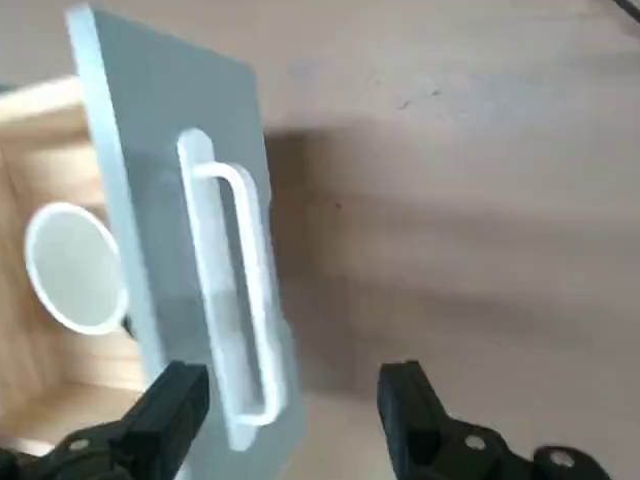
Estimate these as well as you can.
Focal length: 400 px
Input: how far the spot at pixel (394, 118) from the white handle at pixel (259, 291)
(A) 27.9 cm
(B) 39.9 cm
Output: (A) 27.9 cm
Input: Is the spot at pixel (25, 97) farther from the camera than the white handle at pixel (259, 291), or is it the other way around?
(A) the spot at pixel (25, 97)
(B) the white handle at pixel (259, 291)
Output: (A) the spot at pixel (25, 97)
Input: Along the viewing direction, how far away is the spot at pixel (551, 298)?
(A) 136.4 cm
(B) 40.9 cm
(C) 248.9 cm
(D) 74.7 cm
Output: (B) 40.9 cm
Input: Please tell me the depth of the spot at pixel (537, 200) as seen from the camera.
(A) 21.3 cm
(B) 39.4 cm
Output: (B) 39.4 cm
